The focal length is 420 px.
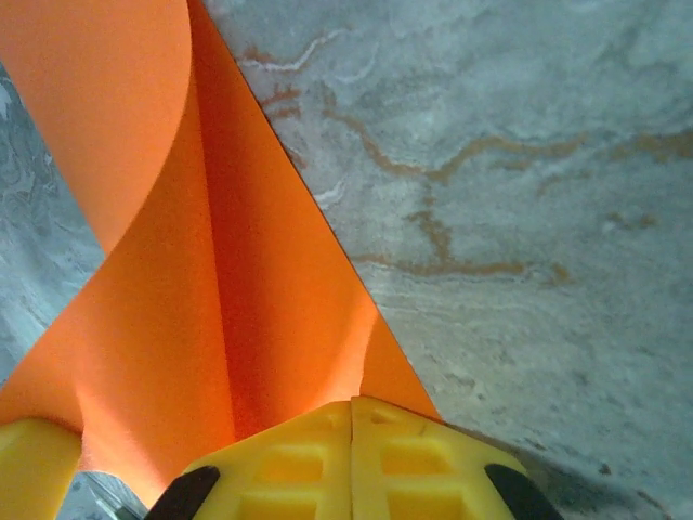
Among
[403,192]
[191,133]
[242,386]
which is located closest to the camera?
[403,192]

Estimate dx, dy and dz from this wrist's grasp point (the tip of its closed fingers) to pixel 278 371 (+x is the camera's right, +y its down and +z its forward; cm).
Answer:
(-1.8, -0.9, 0.9)

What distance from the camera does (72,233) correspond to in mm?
177

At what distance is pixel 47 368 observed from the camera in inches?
3.26

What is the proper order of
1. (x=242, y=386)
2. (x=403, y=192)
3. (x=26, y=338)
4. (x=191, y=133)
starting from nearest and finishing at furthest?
(x=403, y=192)
(x=191, y=133)
(x=242, y=386)
(x=26, y=338)

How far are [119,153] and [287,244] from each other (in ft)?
0.219

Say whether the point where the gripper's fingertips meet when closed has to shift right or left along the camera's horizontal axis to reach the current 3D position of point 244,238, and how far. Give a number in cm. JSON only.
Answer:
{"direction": "left", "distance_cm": 2.3}

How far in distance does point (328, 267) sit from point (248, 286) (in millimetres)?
26

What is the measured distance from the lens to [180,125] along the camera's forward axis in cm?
8.6

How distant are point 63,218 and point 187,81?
5.12 inches

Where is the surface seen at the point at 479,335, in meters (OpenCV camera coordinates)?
(0.020, 0.012, 0.065)

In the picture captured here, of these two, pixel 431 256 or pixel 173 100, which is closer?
pixel 431 256

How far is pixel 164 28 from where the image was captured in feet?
0.271

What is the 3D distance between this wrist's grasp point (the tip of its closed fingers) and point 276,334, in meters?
0.026

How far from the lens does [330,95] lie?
0.212 feet

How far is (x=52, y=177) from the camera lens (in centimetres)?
16.4

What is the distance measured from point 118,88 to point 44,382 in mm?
70

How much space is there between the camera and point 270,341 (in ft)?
0.324

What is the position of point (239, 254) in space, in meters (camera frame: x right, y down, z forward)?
(-0.024, -0.001, 0.094)

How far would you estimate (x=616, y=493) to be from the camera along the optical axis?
0.199ft

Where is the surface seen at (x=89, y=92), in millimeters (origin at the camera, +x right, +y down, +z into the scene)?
(-70, -46, 114)

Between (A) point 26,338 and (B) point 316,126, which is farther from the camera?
(A) point 26,338

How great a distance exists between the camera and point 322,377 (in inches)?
3.67

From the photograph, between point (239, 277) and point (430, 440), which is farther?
point (239, 277)

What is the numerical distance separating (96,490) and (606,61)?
0.721 meters

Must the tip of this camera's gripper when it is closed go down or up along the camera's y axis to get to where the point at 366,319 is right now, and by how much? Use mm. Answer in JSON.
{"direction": "up", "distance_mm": 25}

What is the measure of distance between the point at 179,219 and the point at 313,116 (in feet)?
0.135
